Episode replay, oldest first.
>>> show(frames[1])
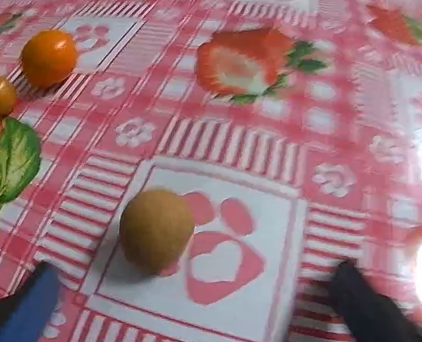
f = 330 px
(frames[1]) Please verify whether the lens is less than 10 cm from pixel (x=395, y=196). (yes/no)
No.
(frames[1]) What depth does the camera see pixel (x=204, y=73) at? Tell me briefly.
I'd estimate 18.5 cm.
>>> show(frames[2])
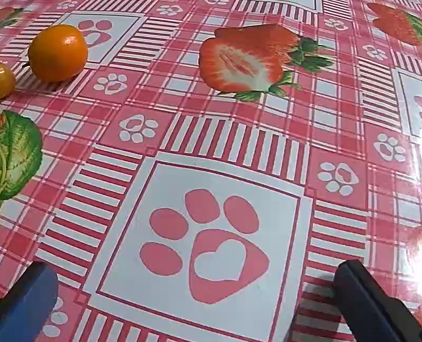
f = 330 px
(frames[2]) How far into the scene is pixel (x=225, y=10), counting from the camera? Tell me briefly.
About 23.1 cm.
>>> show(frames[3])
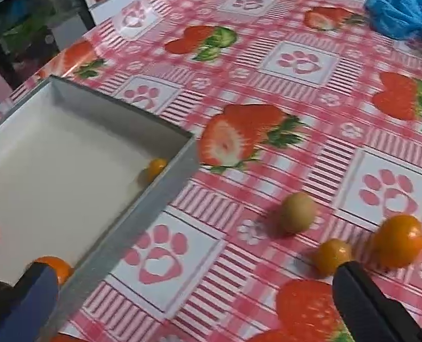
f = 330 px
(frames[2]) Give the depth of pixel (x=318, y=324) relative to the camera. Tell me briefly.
The camera is 10.4 cm from pixel (x=318, y=324).
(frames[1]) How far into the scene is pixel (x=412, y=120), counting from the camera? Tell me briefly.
About 17.0 cm from the camera.
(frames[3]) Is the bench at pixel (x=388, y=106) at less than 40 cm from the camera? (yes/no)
Yes.
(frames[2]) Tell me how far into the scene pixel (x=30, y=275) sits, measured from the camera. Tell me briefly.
I'd estimate 8.9 cm.
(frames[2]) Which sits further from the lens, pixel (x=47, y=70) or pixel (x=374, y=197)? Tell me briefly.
Looks like pixel (x=47, y=70).
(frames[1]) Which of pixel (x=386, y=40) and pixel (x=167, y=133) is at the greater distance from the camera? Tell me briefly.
Pixel (x=386, y=40) is the farther one.
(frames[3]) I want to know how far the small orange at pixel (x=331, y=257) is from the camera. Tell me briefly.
18.3 cm, roughly.
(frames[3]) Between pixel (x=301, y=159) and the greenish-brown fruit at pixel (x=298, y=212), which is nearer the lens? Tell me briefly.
The greenish-brown fruit at pixel (x=298, y=212) is nearer.
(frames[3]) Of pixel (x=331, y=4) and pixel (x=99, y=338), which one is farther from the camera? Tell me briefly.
Pixel (x=331, y=4) is further.
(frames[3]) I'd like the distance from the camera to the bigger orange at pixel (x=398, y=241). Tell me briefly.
17.0 cm.
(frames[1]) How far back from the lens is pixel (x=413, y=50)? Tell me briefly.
Estimated at 22.1 cm.
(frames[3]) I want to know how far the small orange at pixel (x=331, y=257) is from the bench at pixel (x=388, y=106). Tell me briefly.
That's roughly 17.4 cm.
